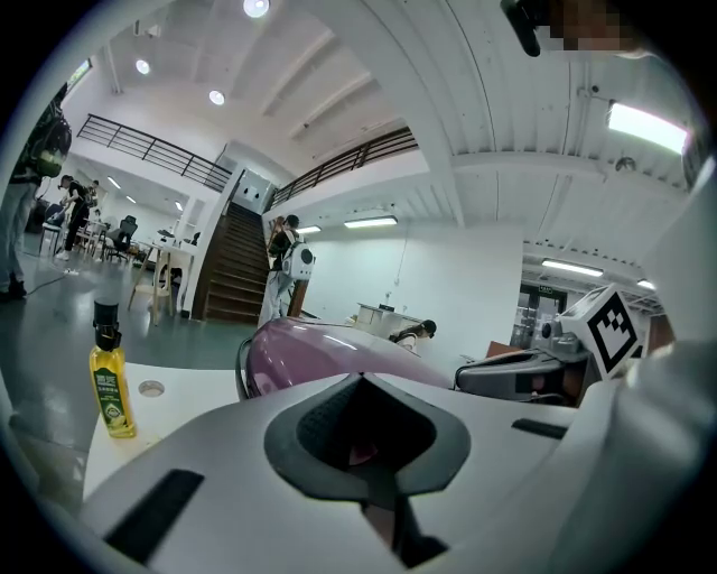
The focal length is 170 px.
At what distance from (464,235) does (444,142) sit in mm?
1632

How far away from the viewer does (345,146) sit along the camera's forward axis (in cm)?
505.9

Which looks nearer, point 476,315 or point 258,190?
point 476,315

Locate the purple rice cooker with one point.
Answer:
[318,342]

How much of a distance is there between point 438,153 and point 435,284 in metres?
1.89

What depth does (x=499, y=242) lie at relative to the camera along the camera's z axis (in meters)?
2.11

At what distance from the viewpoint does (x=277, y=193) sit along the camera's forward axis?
17.342 ft

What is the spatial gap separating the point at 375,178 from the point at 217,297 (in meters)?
2.80

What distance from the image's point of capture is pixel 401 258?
310.2cm

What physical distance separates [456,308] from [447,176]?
1.82 m

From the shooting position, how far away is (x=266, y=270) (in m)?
3.36

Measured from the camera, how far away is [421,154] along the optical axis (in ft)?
5.58

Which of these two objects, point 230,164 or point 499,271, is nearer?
point 499,271

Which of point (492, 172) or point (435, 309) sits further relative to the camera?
point (435, 309)

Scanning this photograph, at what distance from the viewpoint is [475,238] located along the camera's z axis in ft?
7.68

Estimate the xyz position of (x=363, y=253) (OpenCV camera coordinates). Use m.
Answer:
(0.109, -0.786, 3.701)

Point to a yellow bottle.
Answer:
(112, 387)

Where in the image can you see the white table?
(202, 406)

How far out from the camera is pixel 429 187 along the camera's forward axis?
2.14m

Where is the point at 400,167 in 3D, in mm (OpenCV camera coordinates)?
(536, -1562, 1869)
